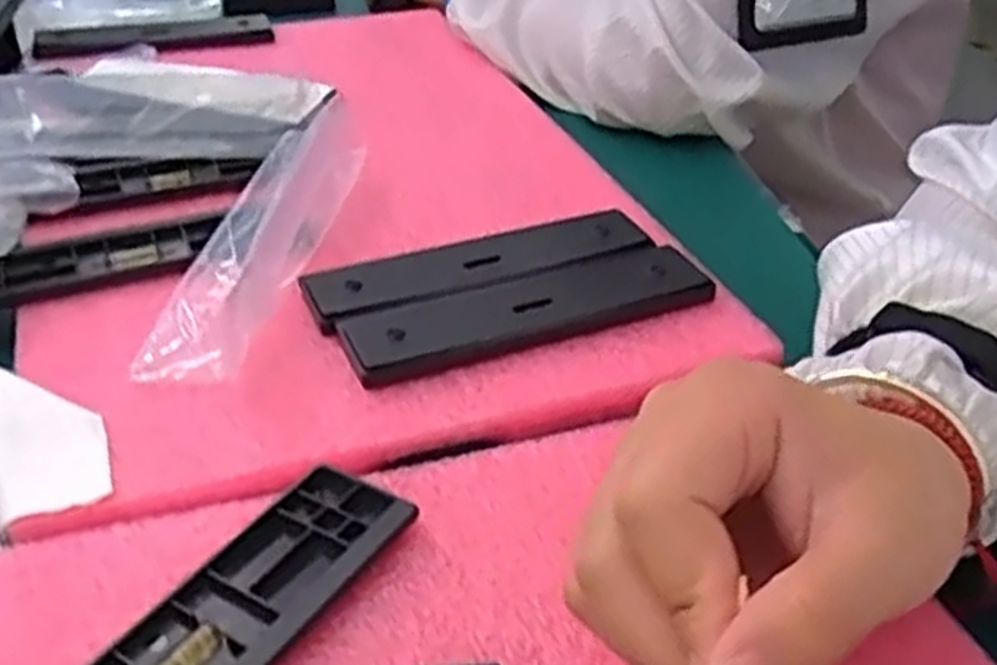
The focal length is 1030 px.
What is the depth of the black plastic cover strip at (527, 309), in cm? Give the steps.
Edge pixels: (348, 357), (703, 272)
Physical size ≈ 15.4 cm
Apparent size = √((703 - 348)² + (357 - 272)²) = 365 px
Distance = focal length · physical size / apparent size = 1030 · 15.4 / 365 = 43.5 cm
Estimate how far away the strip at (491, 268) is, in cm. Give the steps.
Edge pixels: (309, 307), (626, 218)
Physical size ≈ 14.9 cm
Apparent size = √((626 - 309)² + (307 - 218)²) = 329 px
Distance = focal length · physical size / apparent size = 1030 · 14.9 / 329 = 46.6 cm
